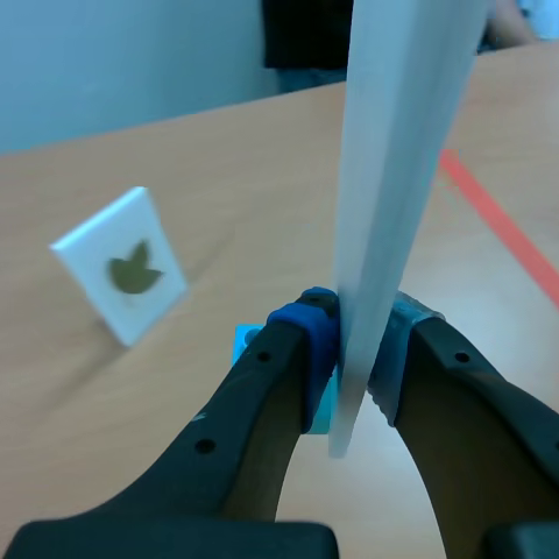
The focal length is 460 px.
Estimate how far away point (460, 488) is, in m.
0.083
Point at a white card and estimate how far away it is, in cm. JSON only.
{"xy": [396, 141], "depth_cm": 5.9}
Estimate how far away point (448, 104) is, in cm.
5.4
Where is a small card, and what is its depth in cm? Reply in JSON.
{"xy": [124, 266], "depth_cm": 27.1}
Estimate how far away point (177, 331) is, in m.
0.320
